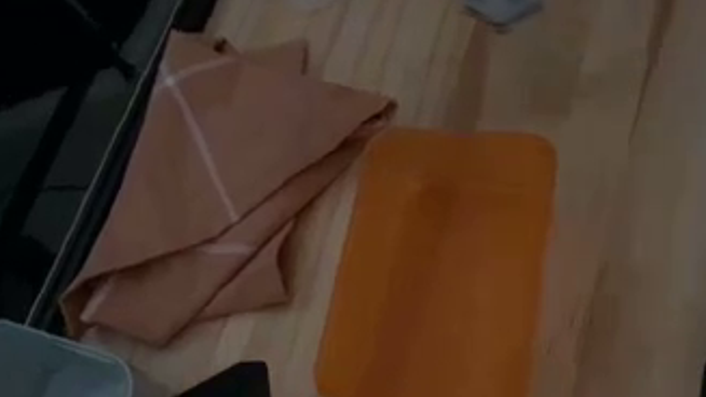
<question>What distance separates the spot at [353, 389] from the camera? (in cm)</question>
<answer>The spot at [353, 389] sits about 45.2 cm away.</answer>
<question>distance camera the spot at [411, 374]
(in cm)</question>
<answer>Roughly 45.9 cm.</answer>
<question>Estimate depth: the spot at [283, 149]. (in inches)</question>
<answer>About 21.2 in from the camera.</answer>
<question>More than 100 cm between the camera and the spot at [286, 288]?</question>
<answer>No</answer>
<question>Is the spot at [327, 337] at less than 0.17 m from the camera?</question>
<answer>No</answer>
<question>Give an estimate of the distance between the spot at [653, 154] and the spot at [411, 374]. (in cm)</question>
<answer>~22.8 cm</answer>
